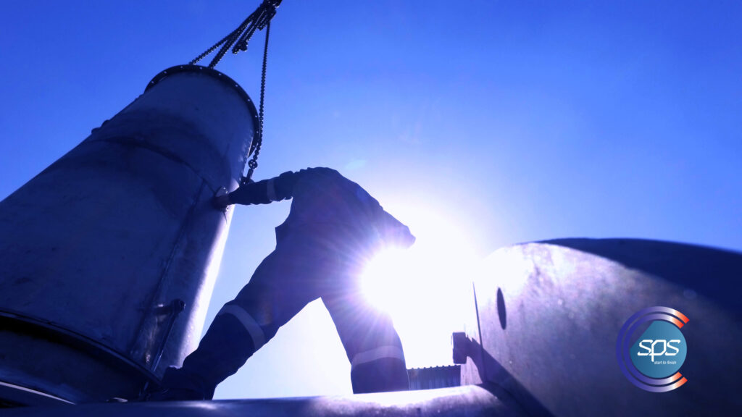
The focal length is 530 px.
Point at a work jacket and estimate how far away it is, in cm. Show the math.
Location: (327, 209)
Edge pixels: (238, 188), (413, 236)
Span in the image = sqrt((413 - 238)^2 + (236 - 188)^2) = 181 px
Physical span: about 85.7 cm
Distance = focal length * physical span / span in the image = 530 * 85.7 / 181 = 250.9 cm
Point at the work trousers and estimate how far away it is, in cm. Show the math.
Location: (288, 298)
Edge pixels: (212, 323), (388, 316)
Span in the image = sqrt((388 - 212)^2 + (323 - 316)^2) = 176 px
Physical span: about 66.5 cm
Distance = focal length * physical span / span in the image = 530 * 66.5 / 176 = 200.3 cm
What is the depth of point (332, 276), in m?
2.231
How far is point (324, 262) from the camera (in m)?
2.249
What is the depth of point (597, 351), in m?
0.935
